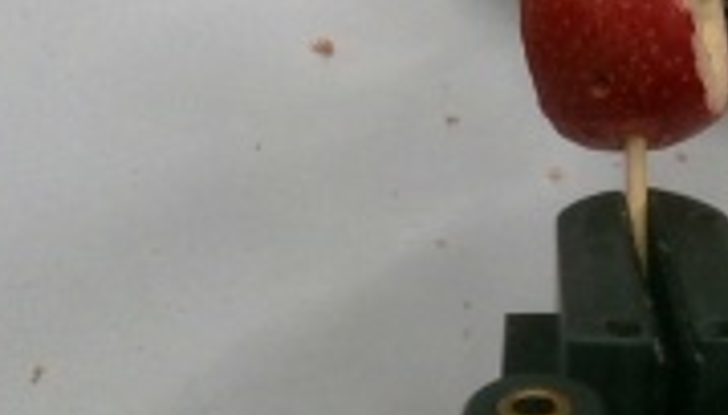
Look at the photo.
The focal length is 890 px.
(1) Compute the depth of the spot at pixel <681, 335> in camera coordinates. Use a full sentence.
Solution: The depth of the spot at pixel <681, 335> is 75 mm.
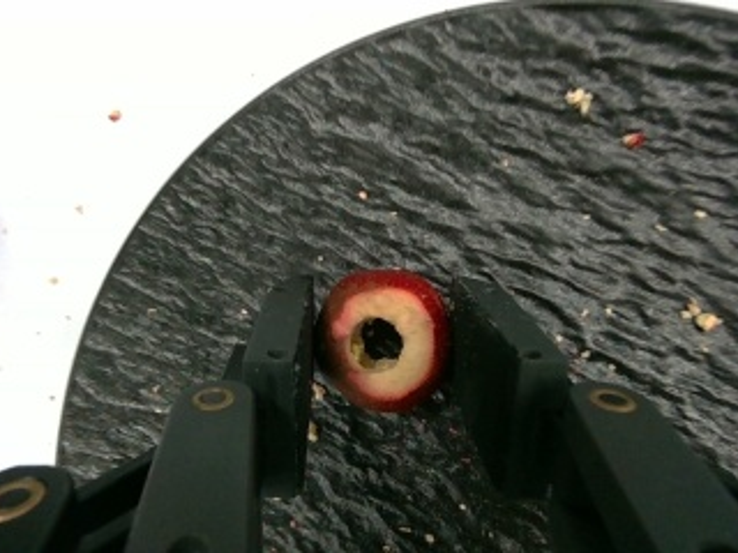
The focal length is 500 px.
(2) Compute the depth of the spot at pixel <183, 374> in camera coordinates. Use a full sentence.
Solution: The depth of the spot at pixel <183, 374> is 122 mm.
